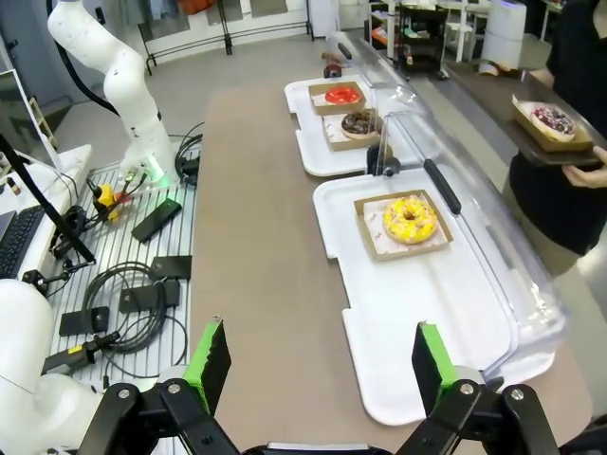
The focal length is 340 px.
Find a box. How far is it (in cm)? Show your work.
Position in the image: (377, 242)
Edge pixels: (360, 233), (442, 216)
Size in the image = √((442 − 360)² + (233 − 216)²) = 84 px
Real size ≈ 15.1 cm
Distance = focal length × real size / size in the image = 340 × 15.1 / 84 = 61.1 cm
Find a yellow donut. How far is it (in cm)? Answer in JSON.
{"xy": [410, 218], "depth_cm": 59.7}
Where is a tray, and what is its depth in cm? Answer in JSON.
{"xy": [450, 288], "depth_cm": 51.0}
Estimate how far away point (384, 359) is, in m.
0.450
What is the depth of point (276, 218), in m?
0.655
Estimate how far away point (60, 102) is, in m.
3.418
